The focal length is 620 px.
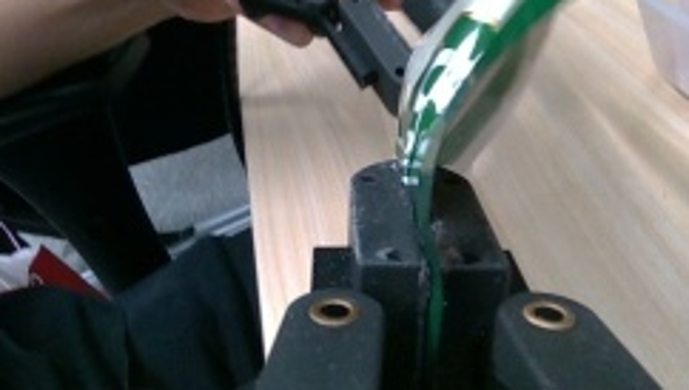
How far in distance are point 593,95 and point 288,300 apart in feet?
0.521

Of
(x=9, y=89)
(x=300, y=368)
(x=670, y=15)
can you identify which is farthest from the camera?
(x=9, y=89)

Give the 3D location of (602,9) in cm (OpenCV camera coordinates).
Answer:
(12.9, -9.3, 30.5)

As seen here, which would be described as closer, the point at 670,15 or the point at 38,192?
the point at 670,15

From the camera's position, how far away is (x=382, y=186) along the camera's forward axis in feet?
0.356

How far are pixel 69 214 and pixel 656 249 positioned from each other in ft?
1.349

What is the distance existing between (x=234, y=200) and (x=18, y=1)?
1027 millimetres

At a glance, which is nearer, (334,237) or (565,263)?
(565,263)

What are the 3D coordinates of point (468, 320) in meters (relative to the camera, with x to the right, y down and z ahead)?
(0.016, 0.016, 0.081)

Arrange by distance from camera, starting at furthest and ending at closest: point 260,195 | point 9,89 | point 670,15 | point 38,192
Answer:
point 38,192, point 9,89, point 260,195, point 670,15

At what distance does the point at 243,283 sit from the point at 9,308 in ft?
0.512

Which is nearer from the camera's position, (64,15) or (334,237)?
(334,237)

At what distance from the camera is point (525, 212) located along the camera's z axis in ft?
0.795

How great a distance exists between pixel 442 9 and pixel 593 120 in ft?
0.348

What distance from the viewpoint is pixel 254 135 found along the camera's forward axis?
35.9 centimetres

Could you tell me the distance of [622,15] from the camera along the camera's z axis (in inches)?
11.67

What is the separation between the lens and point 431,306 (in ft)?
0.266

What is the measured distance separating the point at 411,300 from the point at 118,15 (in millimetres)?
301

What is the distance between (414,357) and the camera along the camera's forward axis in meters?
0.082

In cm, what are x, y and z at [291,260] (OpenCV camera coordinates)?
(-2.3, 2.9, 27.7)

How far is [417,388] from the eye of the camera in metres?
0.083

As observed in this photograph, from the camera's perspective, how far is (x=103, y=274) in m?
0.523

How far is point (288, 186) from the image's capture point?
0.315 m
